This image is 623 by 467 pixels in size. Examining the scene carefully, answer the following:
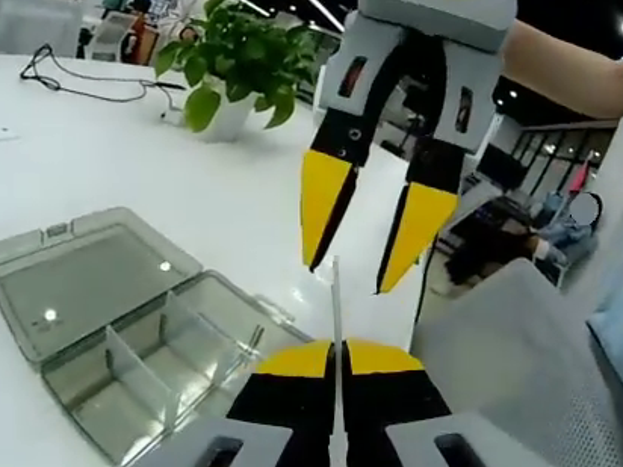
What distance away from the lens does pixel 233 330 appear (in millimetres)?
246

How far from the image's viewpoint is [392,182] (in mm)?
1051

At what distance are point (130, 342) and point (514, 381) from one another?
0.31 metres

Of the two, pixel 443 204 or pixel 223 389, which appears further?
pixel 223 389

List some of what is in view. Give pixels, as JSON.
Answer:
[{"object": "short clear divider", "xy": [337, 292]}]

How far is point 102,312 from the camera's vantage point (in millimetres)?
177

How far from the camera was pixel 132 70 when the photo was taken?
868 mm

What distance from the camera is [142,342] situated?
0.633 ft

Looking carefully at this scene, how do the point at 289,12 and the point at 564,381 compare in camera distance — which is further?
the point at 289,12

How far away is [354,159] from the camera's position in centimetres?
12.7

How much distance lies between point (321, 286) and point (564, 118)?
606.1cm

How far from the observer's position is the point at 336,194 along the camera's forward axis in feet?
0.42

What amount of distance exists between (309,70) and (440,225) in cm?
60.8

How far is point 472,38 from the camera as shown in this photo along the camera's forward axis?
11.6 cm

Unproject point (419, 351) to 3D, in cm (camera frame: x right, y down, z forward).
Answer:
(12.3, 14.1, 34.1)

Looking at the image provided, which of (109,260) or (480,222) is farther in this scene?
(480,222)

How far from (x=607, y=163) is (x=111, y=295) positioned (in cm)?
336.3

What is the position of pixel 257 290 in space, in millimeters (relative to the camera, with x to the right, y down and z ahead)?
(-54, 58, 317)
